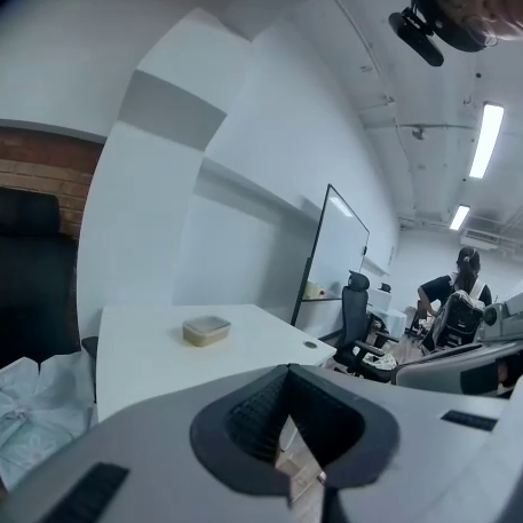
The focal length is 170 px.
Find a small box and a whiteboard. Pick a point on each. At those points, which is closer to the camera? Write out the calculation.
Small box: pixel (204, 331), depth ≈ 49.0 cm
Whiteboard: pixel (341, 243), depth ≈ 147.6 cm
Compare the depths: 49.0 < 147.6
Closer to the camera: small box
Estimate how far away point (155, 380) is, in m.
0.30
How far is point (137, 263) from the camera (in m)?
0.57
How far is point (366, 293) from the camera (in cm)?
165.3
